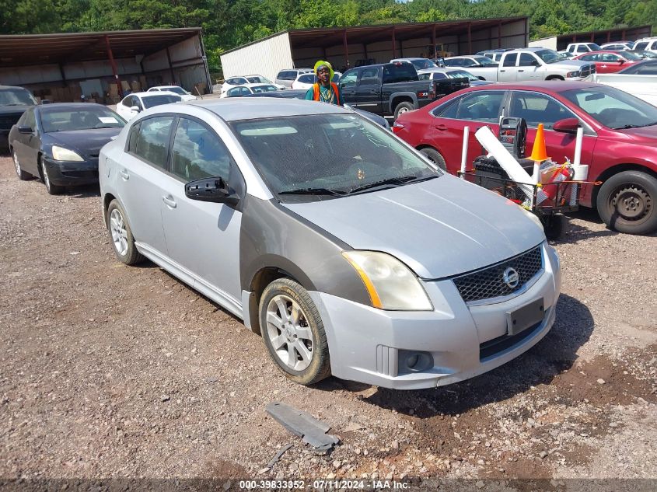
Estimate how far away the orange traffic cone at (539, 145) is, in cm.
524.6
